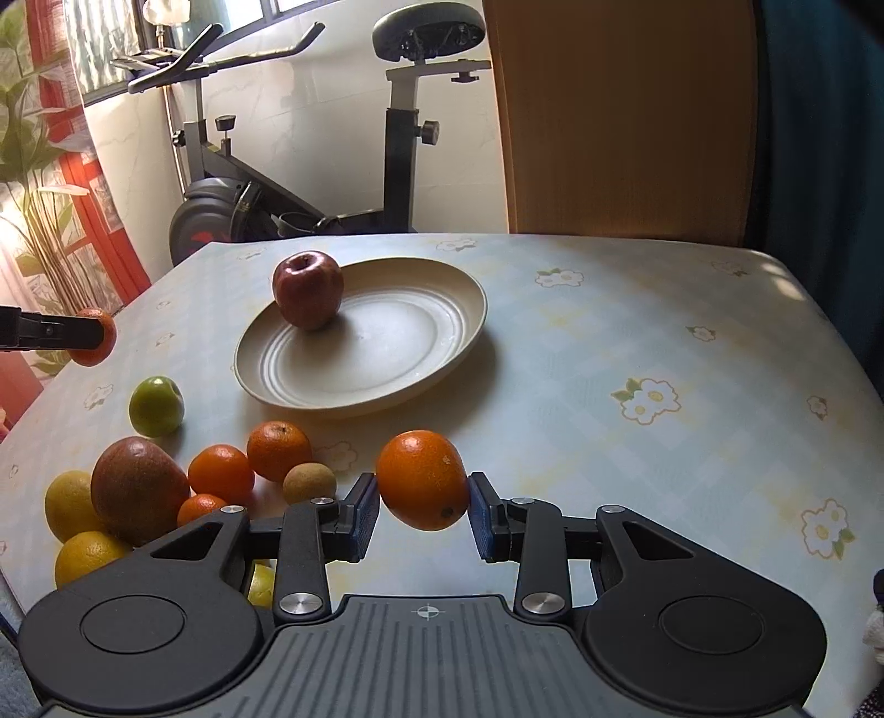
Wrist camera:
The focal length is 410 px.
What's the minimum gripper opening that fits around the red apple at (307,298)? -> 5.8 cm
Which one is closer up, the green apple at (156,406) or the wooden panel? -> the green apple
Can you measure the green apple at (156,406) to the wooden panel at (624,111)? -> 52.8 cm
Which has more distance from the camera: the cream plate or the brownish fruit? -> the cream plate
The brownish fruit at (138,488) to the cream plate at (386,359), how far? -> 18.7 cm
